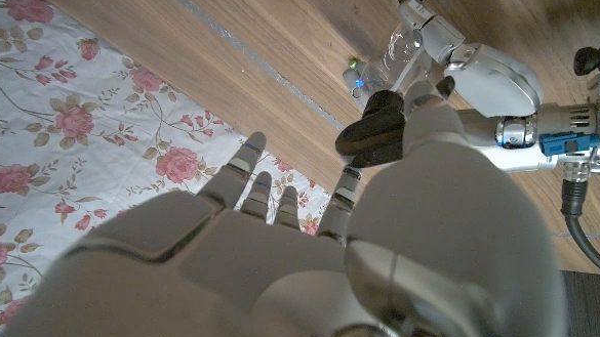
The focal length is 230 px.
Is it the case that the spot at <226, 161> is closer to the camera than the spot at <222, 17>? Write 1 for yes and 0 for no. 0
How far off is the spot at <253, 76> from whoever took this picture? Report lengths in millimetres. 411 mm
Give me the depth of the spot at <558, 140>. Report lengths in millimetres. 161 mm
